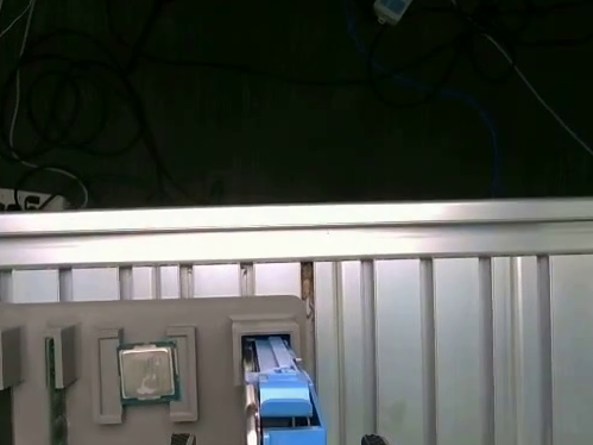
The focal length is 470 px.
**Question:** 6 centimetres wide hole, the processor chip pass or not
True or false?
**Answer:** true

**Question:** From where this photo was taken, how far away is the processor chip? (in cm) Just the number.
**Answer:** 28.8

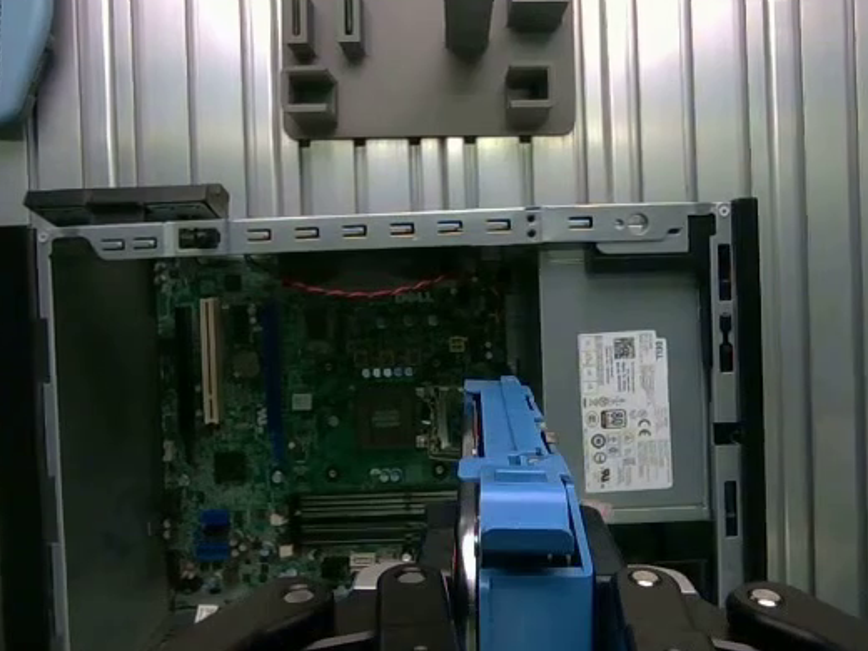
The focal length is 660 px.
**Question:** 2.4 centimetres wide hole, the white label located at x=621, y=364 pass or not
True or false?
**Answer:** false

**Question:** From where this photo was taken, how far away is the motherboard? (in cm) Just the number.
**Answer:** 46.0

